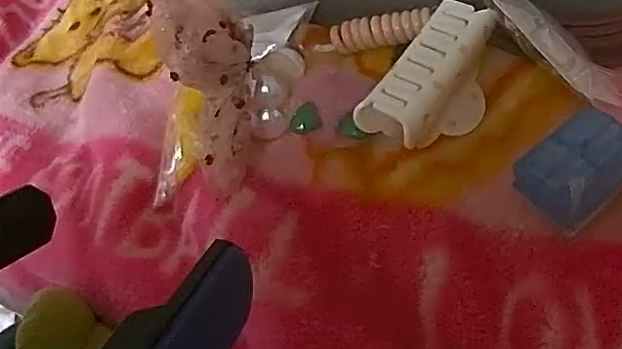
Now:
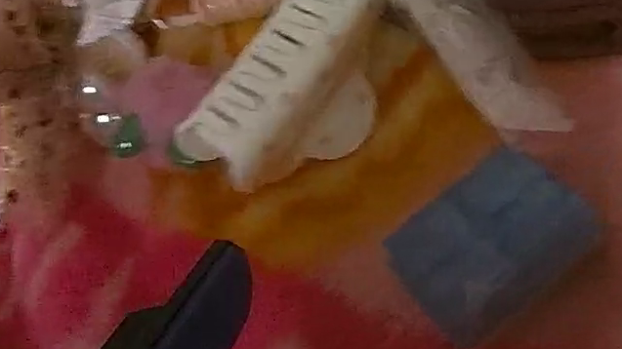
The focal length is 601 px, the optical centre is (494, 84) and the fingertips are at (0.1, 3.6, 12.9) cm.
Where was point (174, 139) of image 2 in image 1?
[351, 115]
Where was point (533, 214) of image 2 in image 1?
[606, 143]
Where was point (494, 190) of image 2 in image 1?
[581, 131]
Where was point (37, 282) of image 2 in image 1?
[217, 231]
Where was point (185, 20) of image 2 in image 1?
[325, 48]
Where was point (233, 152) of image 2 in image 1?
[405, 119]
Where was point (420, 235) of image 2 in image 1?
[535, 160]
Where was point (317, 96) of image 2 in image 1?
[451, 89]
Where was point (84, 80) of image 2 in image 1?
[262, 80]
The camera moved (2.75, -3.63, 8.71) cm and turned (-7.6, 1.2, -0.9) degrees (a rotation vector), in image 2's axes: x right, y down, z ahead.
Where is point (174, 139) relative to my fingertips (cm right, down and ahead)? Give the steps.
Same point in image 1: (351, 115)
Lens distortion: too large to triangulate
Estimated depth ≈ 15.5 cm
Right of the camera ≈ -9.2 cm
Down from the camera ≈ 1.6 cm
From the fingertips = (right, down, depth) - fingertips = (-9.2, 1.6, 15.5) - (0.1, 3.6, 12.9) = (-9.3, -2.0, 2.6) cm
Is that point where the fingertips would close? no
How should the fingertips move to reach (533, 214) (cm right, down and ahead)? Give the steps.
Same point in image 1: (606, 143)
Lens distortion: small
Without the rotation = (606, 143) rotated by (7.6, -1.2, 0.9) degrees = (592, 65)
Disparity in y = 65 - 214 = -149 px
Pixels from centre = 65 - 84 = -19 px
Depth = (focal length · move down - pixels from centre · move ahead) / disparity = (601 · (-3.63) - (-19) · 8.71) / (-149) = (-2181.63 - (-165.49)) / (-149) = -2016.14 / (-149) = 13.5 cm
Right of the camera = (x - centre x) · depth / focal length = (533 - 494) · 13.5 / 601 = 0.9 cm
Down from the camera = (y - centre y) · depth / focal length = (214 - 84) · 13.5 / 601 = 2.9 cm
From the fingertips = (right, down, depth) - fingertips = (0.9, 2.9, 13.5) - (0.1, 3.6, 12.9) = (0.8, -0.7, 0.6) cm
Is that point where the fingertips would close? maybe
